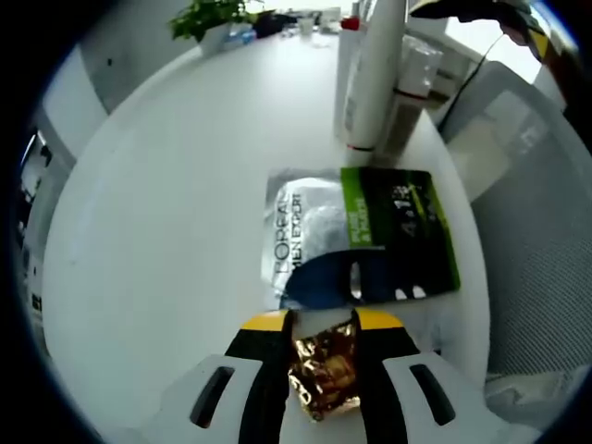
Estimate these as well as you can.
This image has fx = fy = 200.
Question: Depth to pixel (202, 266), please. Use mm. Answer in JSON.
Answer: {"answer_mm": 136}

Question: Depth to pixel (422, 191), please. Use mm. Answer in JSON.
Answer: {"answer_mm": 161}

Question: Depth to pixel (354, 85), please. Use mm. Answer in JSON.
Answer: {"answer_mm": 97}

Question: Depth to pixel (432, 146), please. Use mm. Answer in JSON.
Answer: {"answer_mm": 194}

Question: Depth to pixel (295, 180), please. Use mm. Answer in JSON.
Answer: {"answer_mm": 167}

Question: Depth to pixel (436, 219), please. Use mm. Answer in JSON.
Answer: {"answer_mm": 150}

